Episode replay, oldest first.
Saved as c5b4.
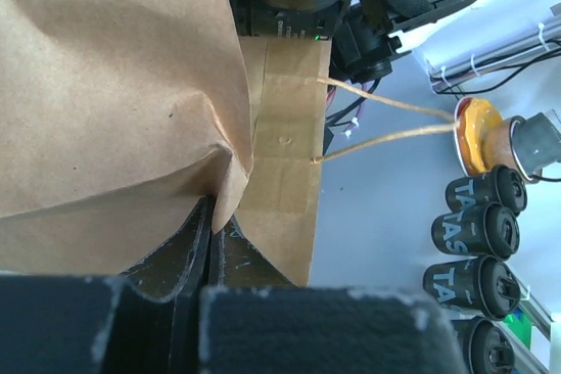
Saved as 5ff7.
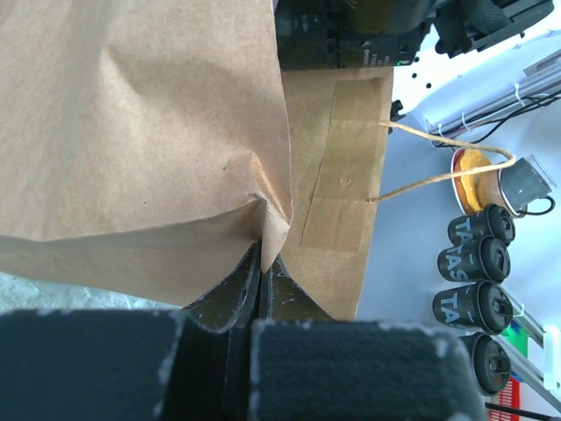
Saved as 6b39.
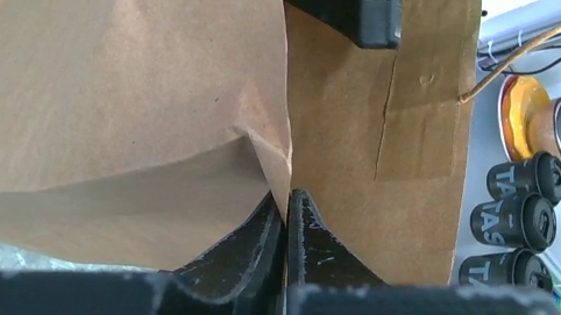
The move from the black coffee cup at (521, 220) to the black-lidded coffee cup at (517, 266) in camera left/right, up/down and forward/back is 20 mm left, 58 mm down and 33 mm back.
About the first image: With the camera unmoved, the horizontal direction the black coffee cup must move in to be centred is left.
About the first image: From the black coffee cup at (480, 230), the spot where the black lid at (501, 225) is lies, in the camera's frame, 34 mm right, 7 mm up and 5 mm forward.
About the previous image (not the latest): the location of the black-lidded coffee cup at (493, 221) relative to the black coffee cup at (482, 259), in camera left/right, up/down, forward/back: 53 mm right, 65 mm up and 53 mm forward
